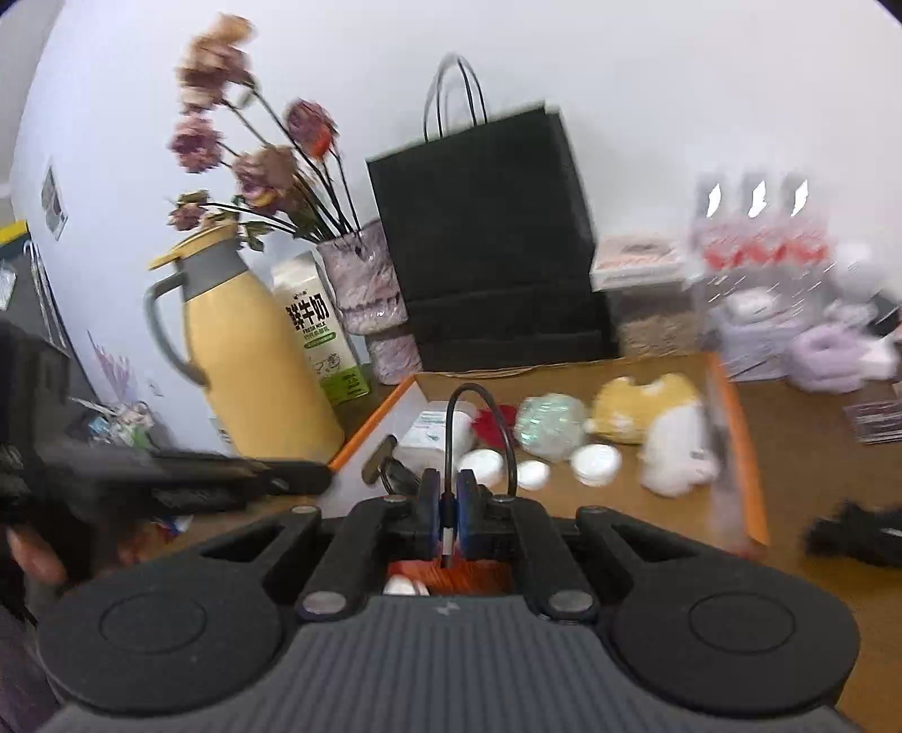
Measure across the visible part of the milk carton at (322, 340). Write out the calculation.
Real span ~ 23.6 cm
Edges: (287, 260), (349, 401)
Apparent span = sqrt((349 - 287)**2 + (401 - 260)**2) = 154 px
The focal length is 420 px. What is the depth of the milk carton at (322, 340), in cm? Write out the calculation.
Distance from the camera = focal length * real span / apparent span = 420 * 23.6 / 154 = 64.4 cm
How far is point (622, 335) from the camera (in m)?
0.45
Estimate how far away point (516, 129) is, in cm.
38.3
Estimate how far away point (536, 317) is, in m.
0.49
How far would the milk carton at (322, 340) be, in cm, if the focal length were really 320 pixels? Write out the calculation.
Distance from the camera = focal length * real span / apparent span = 320 * 23.6 / 154 = 49.0 cm
